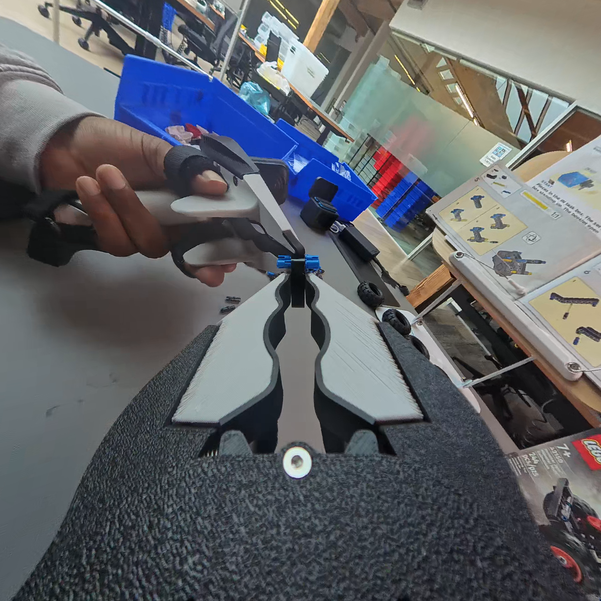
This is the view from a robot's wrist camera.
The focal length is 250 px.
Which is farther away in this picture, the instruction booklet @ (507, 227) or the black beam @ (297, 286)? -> That's the instruction booklet.
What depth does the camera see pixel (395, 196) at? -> About 475.7 cm.
